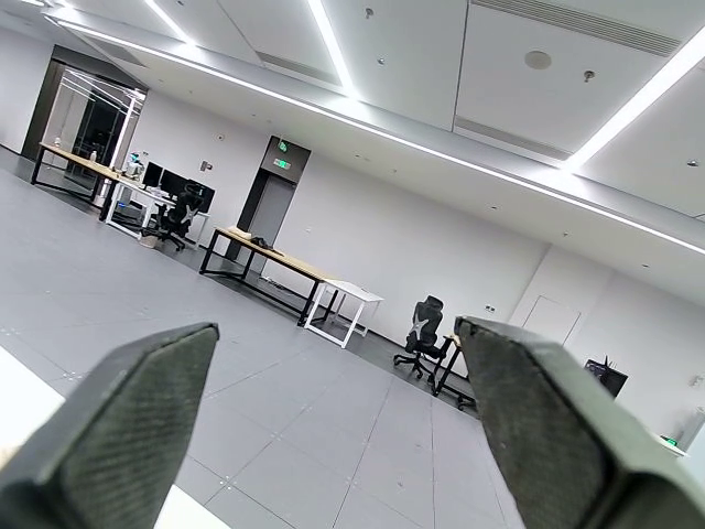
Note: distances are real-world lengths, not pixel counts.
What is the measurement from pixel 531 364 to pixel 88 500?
0.080 meters

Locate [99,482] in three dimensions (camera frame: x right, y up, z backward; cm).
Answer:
(-4.0, -3.0, -5.4)

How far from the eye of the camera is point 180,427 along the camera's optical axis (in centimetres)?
8.0

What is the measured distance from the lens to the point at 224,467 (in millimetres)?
1284

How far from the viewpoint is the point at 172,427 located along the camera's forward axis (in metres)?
0.076

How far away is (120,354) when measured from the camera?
0.068 meters

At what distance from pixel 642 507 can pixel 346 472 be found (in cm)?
170.2

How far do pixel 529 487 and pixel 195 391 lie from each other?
0.080 metres

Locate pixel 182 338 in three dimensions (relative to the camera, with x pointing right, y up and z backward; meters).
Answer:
(-0.039, -0.010, -0.080)

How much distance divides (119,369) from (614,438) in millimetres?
87

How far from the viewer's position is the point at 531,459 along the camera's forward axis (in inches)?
2.58

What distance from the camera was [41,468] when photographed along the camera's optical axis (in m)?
0.045

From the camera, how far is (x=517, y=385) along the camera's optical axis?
0.229 feet

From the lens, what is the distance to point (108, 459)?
56 mm

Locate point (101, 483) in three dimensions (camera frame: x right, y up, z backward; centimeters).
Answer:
(-4.0, -3.1, -5.5)

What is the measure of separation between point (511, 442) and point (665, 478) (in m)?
0.028

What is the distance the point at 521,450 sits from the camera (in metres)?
0.068
